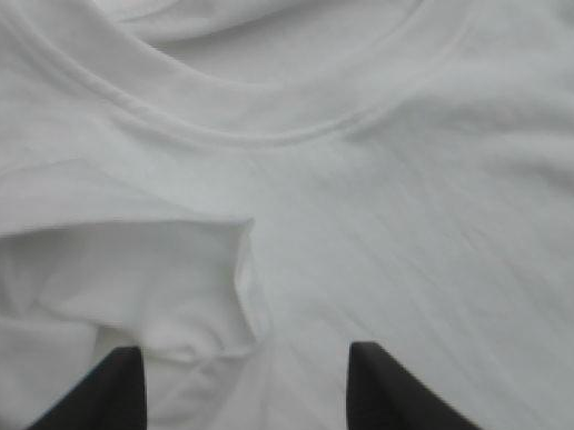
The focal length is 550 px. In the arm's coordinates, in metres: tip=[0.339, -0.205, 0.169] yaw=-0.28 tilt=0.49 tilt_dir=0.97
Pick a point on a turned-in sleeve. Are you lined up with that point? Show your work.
Turned-in sleeve: at (148, 279)
Where the gripper would land: (208, 347)
Error right in the picture ≈ -0.022 m
Error up in the picture ≈ 0.027 m
Picture right, in the arm's axes = (cos(yaw), sin(yaw)) = (cos(-0.28), sin(-0.28)) = (0.961, -0.276)
Picture up, in the arm's axes = (-sin(yaw), cos(yaw)) = (0.276, 0.961)
Move = error right · picture right + error up · picture up = -0.022 · (0.961, -0.276) + 0.027 · (0.276, 0.961) = (-0.014, 0.032) m
Target = tip + move = (0.339, -0.205) + (-0.014, 0.032) = (0.325, -0.173) m
Distance to move = √((-0.014)² + 0.032²) = 0.035 m
Lined up (within 0.02 m)? 0.035 ≥ 0.02, so no
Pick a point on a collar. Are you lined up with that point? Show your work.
Collar: at (258, 127)
Where the gripper would land: (208, 347)
Error right in the picture ≈ 0.022 m
Error up in the picture ≈ 0.086 m
Picture right, in the arm's axes = (cos(yaw), sin(yaw)) = (cos(-0.28), sin(-0.28)) = (0.961, -0.276)
Picture up, in the arm's axes = (-sin(yaw), cos(yaw)) = (0.276, 0.961)
Move = error right · picture right + error up · picture up = 0.022 · (0.961, -0.276) + 0.086 · (0.276, 0.961) = (0.045, 0.077) m
Target = tip + move = (0.339, -0.205) + (0.045, 0.077) = (0.384, -0.128) m
Distance to move = √(0.045² + 0.077²) = 0.089 m
Lined up (within 0.02 m)? 0.089 ≥ 0.02, so no
